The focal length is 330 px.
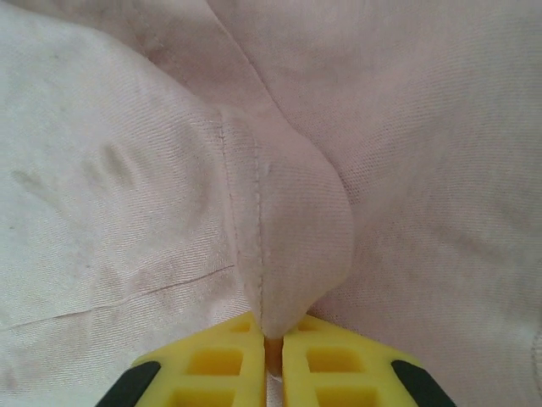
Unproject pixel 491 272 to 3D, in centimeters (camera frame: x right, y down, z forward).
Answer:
(6.3, 2.1, 9.5)

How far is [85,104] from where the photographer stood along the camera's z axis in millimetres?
109

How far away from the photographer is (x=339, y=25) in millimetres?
96

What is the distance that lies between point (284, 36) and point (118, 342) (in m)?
0.124

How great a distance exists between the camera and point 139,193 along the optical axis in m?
0.110

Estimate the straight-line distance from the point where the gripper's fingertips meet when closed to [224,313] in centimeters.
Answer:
2.4

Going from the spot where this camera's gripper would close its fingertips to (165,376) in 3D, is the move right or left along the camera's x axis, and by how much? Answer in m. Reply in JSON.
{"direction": "left", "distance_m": 0.020}

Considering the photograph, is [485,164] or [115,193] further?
[115,193]

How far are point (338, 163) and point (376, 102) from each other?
2.1 cm

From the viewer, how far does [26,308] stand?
0.461ft

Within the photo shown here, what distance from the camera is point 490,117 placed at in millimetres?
89

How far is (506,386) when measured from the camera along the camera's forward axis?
0.099 meters

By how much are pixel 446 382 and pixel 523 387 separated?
0.82 inches

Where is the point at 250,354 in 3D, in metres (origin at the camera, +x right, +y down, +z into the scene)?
(-0.005, 0.031, 0.067)

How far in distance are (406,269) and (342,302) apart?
0.87 inches

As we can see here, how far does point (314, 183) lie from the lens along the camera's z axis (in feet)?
0.269

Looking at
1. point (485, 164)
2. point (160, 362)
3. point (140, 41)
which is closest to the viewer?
point (160, 362)

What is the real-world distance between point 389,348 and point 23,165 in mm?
140

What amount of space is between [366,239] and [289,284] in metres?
0.036

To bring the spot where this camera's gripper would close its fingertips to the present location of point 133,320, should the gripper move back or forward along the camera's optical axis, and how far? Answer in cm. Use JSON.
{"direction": "forward", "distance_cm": 2.7}

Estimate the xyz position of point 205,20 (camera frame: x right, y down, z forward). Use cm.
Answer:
(-2.2, -5.8, 10.6)

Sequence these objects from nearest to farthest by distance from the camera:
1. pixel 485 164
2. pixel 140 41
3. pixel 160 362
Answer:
pixel 160 362
pixel 485 164
pixel 140 41

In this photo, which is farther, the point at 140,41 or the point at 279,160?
the point at 140,41

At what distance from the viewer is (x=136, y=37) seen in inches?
4.43

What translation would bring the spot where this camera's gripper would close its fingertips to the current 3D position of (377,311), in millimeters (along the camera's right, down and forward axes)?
(32, 0, 11)

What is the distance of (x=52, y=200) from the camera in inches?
5.01

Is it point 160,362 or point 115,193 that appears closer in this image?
point 160,362
